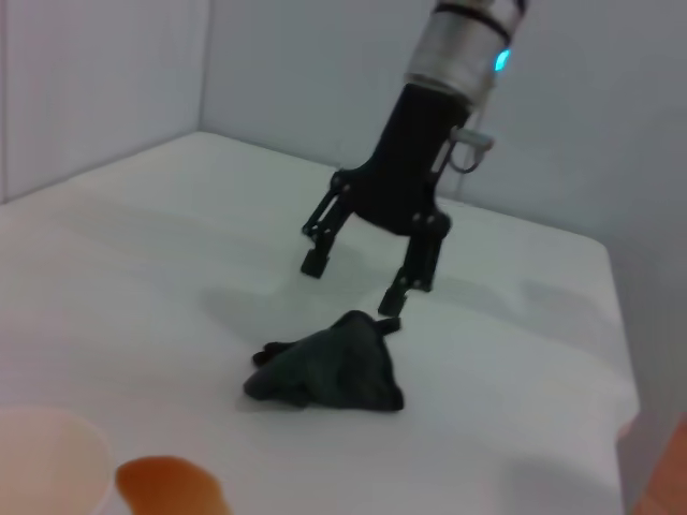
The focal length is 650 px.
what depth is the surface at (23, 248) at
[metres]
~0.56 m
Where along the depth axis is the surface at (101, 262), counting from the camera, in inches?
~22 in
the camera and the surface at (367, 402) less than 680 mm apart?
yep
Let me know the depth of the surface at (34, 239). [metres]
~0.58 m
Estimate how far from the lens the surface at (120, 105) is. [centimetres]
~76 cm
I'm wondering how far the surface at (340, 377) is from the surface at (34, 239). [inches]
~12 in
